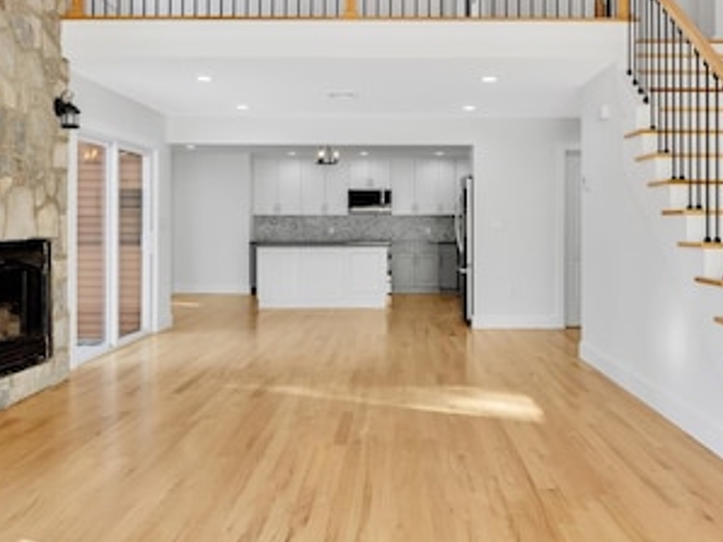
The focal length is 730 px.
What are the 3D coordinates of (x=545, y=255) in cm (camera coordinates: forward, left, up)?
(831, -212, 19)

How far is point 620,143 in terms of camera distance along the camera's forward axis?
504 cm

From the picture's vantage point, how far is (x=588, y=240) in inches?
228

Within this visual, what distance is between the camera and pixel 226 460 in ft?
11.4

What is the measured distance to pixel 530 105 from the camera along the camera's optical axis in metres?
7.19

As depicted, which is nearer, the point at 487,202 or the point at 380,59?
the point at 380,59

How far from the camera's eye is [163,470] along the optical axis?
3.35 metres

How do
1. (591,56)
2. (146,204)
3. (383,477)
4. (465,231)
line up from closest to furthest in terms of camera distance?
(383,477) < (591,56) < (146,204) < (465,231)

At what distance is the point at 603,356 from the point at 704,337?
6.18 feet

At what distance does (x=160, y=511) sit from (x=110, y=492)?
1.13 feet

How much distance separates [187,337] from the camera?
24.7ft

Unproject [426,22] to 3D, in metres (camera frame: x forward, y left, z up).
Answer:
(5.18, -0.47, 1.78)

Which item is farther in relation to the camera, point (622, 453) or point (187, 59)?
point (187, 59)

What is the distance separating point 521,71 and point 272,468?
373 cm

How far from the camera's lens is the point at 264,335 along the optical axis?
773 cm

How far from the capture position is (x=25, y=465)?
11.3 feet

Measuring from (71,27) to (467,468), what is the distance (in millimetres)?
4118

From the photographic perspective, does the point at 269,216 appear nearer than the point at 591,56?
No

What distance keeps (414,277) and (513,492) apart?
31.0ft

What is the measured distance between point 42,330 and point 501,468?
3.25 meters

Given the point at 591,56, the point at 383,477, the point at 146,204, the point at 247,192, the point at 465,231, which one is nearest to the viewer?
the point at 383,477

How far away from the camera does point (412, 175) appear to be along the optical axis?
12143 millimetres

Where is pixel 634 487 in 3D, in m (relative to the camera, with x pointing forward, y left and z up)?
(3.04, -1.15, -0.90)
